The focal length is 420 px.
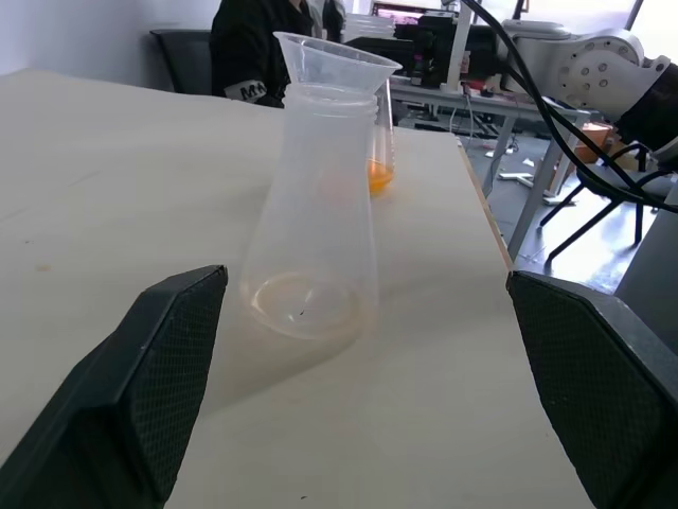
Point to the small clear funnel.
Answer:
[333,58]

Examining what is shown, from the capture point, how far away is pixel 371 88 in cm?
18.9

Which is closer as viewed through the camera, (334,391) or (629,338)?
(629,338)

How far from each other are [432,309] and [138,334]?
22.7 cm

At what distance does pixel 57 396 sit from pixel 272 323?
183 millimetres

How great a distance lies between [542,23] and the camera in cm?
31.6

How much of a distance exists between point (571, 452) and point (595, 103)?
0.339 m

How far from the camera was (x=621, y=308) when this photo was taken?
7.1cm

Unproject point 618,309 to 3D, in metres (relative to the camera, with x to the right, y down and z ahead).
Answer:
(0.048, 0.009, 0.071)

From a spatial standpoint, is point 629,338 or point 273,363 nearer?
point 629,338

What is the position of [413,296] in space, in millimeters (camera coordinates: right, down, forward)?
(50, 27, 280)

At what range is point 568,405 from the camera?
2.99 inches

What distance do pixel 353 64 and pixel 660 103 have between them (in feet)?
0.897

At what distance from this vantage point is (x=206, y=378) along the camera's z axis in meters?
0.086

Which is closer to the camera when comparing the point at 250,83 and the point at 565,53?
the point at 565,53

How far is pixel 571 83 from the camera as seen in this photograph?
32.4 cm

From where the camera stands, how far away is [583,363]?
72mm

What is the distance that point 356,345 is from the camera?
23.4 centimetres
